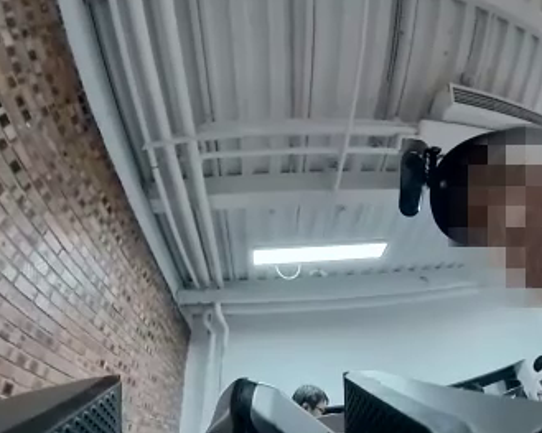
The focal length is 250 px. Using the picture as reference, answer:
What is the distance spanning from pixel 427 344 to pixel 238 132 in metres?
3.42

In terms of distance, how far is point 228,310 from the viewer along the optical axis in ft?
9.48

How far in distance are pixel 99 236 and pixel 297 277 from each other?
8.072 feet

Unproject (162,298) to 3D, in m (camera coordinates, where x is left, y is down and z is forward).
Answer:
(1.017, 0.768, 2.104)

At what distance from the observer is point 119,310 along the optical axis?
4.331ft

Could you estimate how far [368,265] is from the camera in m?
3.23

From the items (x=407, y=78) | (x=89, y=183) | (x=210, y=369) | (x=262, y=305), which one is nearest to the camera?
(x=89, y=183)

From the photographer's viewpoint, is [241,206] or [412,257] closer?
[241,206]

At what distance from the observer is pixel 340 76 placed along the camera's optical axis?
176.1cm

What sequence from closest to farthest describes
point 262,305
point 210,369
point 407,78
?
point 407,78 → point 210,369 → point 262,305

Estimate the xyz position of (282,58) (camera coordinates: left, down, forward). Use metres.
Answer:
(-0.105, -1.124, 1.661)

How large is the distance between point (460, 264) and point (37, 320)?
4723mm

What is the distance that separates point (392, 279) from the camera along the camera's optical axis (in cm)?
321.4

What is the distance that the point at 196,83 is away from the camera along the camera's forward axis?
1.69 metres

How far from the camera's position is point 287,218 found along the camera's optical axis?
261.6 cm

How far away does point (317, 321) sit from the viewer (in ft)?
10.03

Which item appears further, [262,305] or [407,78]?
[262,305]

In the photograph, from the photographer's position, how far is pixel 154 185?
2097 mm

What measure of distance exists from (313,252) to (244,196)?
770 millimetres

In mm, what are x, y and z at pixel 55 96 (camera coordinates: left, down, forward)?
(951, -593, 846)

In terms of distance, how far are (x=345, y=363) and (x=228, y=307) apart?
1.60 m

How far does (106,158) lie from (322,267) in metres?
2.68
